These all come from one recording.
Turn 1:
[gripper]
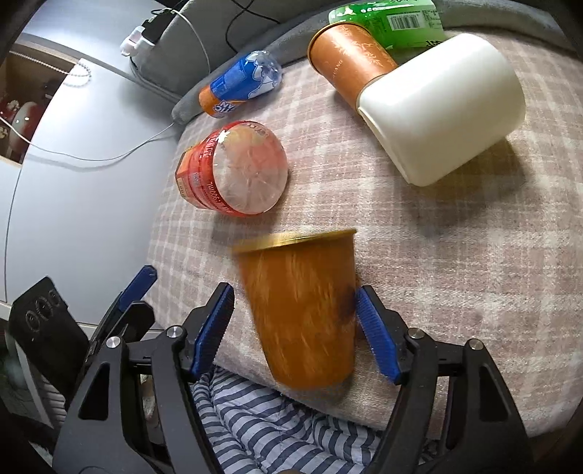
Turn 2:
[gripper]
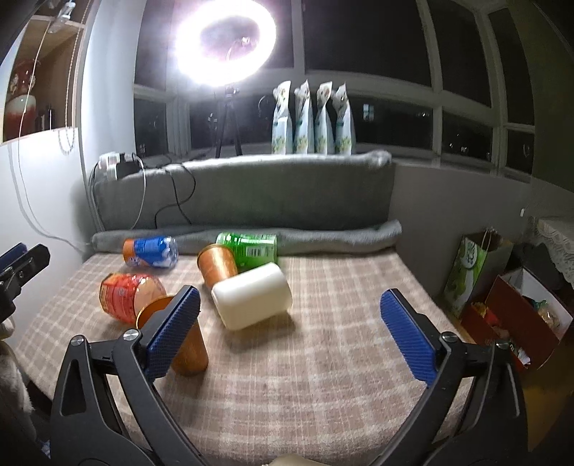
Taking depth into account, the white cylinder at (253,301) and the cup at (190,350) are 101 millimetres apart.
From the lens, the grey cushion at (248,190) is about 477 millimetres away.
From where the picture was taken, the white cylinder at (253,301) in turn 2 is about 265 millimetres away.
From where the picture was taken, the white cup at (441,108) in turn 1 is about 78 millimetres away.
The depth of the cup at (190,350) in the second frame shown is 192 millimetres.
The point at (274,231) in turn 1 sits 204 millimetres from the camera.
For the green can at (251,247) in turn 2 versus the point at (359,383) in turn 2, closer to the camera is the point at (359,383) in turn 2.
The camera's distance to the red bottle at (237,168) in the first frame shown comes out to 167 millimetres.
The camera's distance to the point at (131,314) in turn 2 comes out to 224 millimetres.
